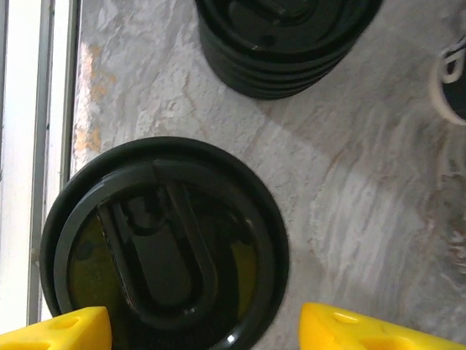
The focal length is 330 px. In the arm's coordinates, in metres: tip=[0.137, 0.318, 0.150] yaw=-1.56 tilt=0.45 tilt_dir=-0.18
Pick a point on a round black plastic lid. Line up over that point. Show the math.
Round black plastic lid: pixel (170, 240)
Going straight down, the gripper lands at: (202, 308)
Error right in the picture ≈ -0.010 m
Error up in the picture ≈ 0.022 m
Picture right, in the arm's axes = (cos(yaw), sin(yaw)) = (cos(-1.56), sin(-1.56)) = (0.011, -1.000)
Picture up, in the arm's axes = (-sin(yaw), cos(yaw)) = (1.000, 0.011)
Move = error right × picture right + error up × picture up = -0.010 × (0.011, -1.000) + 0.022 × (1.000, 0.011) = (0.022, 0.010) m
Goal = tip + move = (0.137, 0.318) + (0.022, 0.010) = (0.159, 0.328) m
Length of the move = √(0.022² + 0.010²) = 0.024 m
Lined up before moving (within 0.02 m)? 0.024 ≥ 0.02, so no
